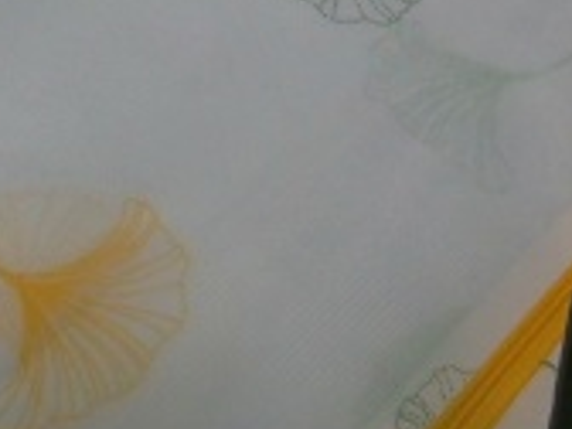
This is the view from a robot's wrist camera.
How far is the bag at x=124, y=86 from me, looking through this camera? 16.3 cm
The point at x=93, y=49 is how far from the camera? 16.4 cm
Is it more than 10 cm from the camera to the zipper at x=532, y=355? yes
